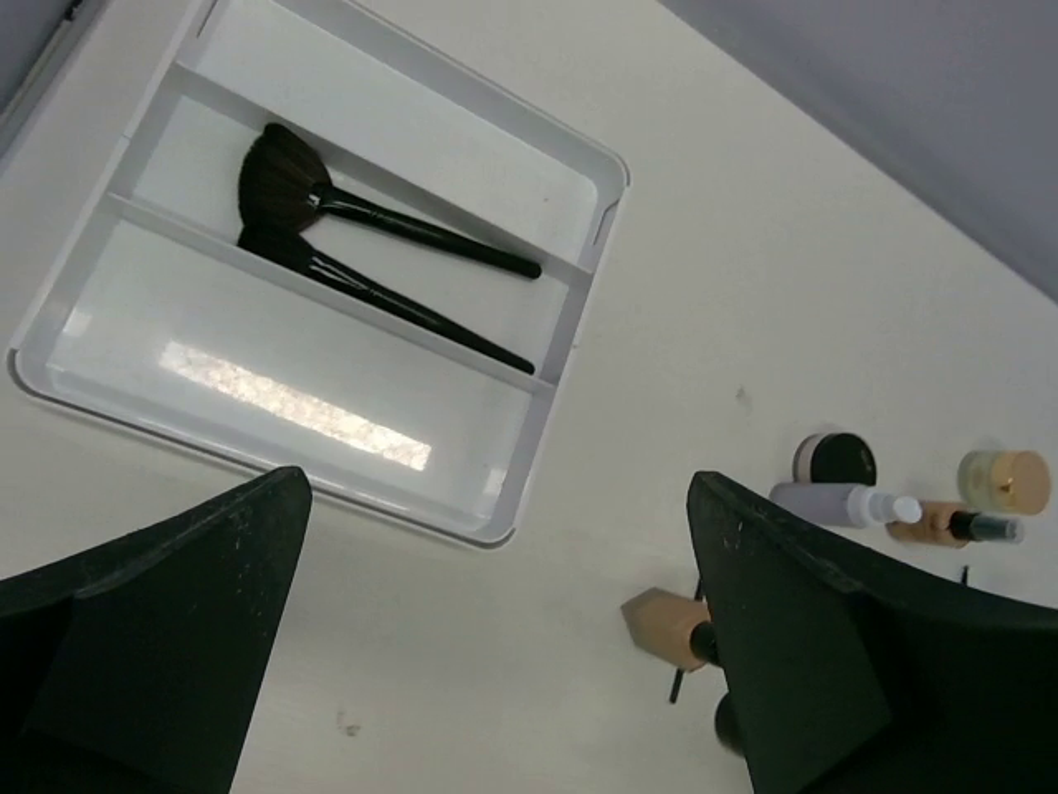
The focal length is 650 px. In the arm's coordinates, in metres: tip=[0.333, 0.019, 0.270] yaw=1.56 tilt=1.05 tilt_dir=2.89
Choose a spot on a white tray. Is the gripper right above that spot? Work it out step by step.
White tray: pixel (162, 331)
Where the gripper would land: (349, 481)
Gap right in the picture ≈ -0.103 m
Gap up in the picture ≈ 0.080 m
Picture right, in the arm's axes = (cos(yaw), sin(yaw)) = (cos(1.56), sin(1.56)) = (0.011, 1.000)
Picture up, in the arm's axes = (-sin(yaw), cos(yaw)) = (-1.000, 0.011)
Move = gap right × picture right + gap up × picture up = -0.103 × (0.011, 1.000) + 0.080 × (-1.000, 0.011) = (-0.081, -0.102) m
Target = tip + move = (0.333, 0.019) + (-0.081, -0.102) = (0.252, -0.083) m
Length of the move = √((-0.081)² + (-0.102)²) = 0.130 m
Lined up (within 0.02 m)? 0.130 ≥ 0.02, so no
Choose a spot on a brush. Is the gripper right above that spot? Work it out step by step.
Brush: pixel (288, 189)
Where the gripper would land: (349, 481)
Gap right in the picture ≈ -0.043 m
Gap up in the picture ≈ 0.165 m
Picture right, in the arm's axes = (cos(yaw), sin(yaw)) = (cos(1.56), sin(1.56)) = (0.011, 1.000)
Picture up, in the arm's axes = (-sin(yaw), cos(yaw)) = (-1.000, 0.011)
Move = gap right × picture right + gap up × picture up = -0.043 × (0.011, 1.000) + 0.165 × (-1.000, 0.011) = (-0.165, -0.041) m
Target = tip + move = (0.333, 0.019) + (-0.165, -0.041) = (0.168, -0.022) m
Length of the move = √((-0.165)² + (-0.041)²) = 0.170 m
Lined up (within 0.02 m)? 0.170 ≥ 0.02, so no
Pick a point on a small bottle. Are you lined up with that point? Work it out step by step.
Small bottle: pixel (820, 503)
Where the gripper would land: (349, 481)
Gap right in the picture ≈ 0.319 m
Gap up in the picture ≈ -0.013 m
Picture right, in the arm's axes = (cos(yaw), sin(yaw)) = (cos(1.56), sin(1.56)) = (0.011, 1.000)
Picture up, in the arm's axes = (-sin(yaw), cos(yaw)) = (-1.000, 0.011)
Move = gap right × picture right + gap up × picture up = 0.319 × (0.011, 1.000) + (-0.013) × (-1.000, 0.011) = (0.017, 0.319) m
Target = tip + move = (0.333, 0.019) + (0.017, 0.319) = (0.350, 0.338) m
Length of the move = √(0.017² + 0.319²) = 0.319 m
Lined up (within 0.02 m)? 0.319 ≥ 0.02, so no
